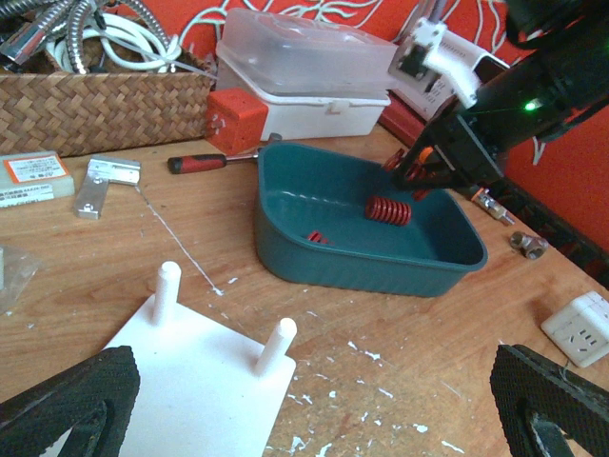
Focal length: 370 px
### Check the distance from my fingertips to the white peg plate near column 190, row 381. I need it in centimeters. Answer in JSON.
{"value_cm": 17.6}

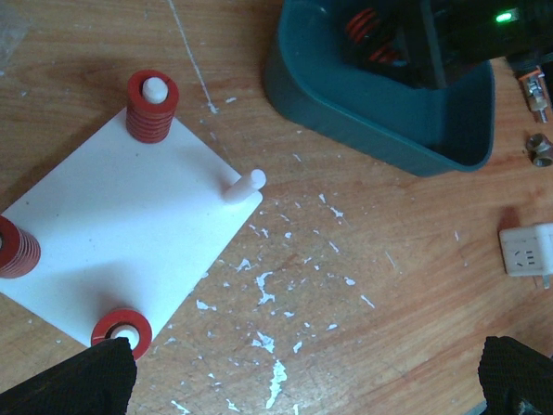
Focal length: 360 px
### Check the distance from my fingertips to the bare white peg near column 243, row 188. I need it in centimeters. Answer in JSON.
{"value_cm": 16.4}

